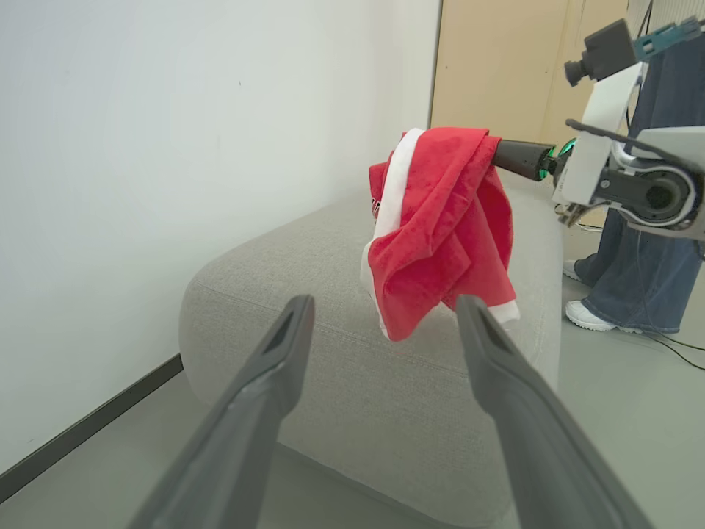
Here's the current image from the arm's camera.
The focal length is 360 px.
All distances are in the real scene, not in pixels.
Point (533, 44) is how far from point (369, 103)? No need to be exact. Approx. 0.9 m
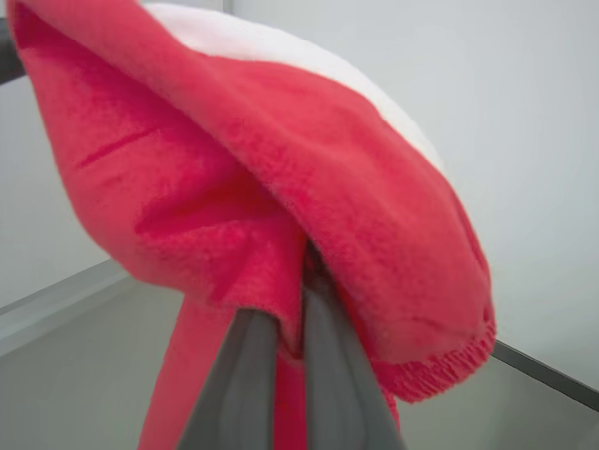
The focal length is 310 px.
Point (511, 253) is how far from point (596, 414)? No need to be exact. Approx. 0.3 m
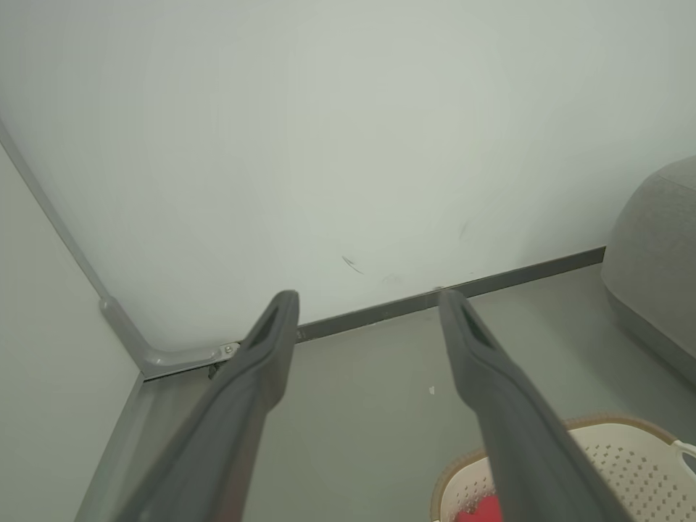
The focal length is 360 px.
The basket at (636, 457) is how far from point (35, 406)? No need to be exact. Approx. 0.8 m
